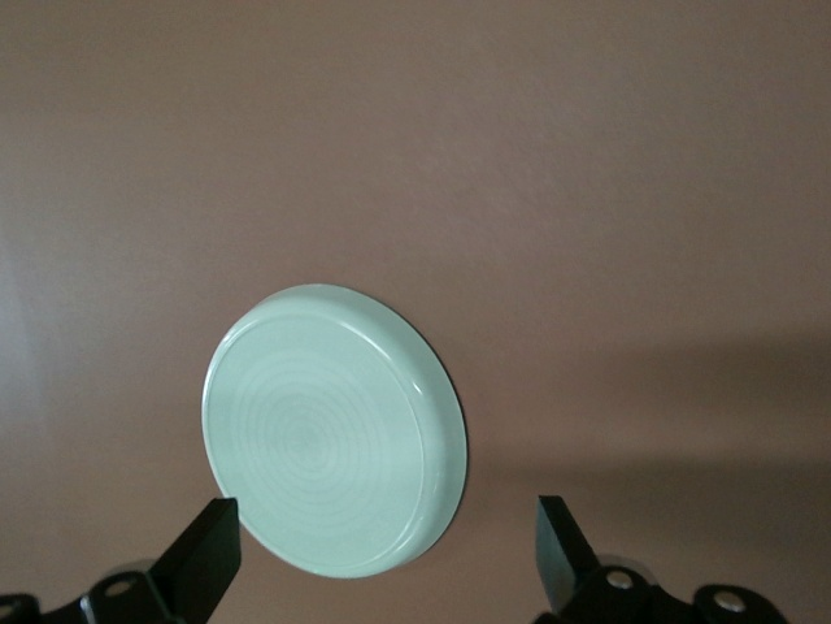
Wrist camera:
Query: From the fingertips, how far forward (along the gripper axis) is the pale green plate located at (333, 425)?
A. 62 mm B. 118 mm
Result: B. 118 mm
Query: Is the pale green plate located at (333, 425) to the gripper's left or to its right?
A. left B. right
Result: A. left
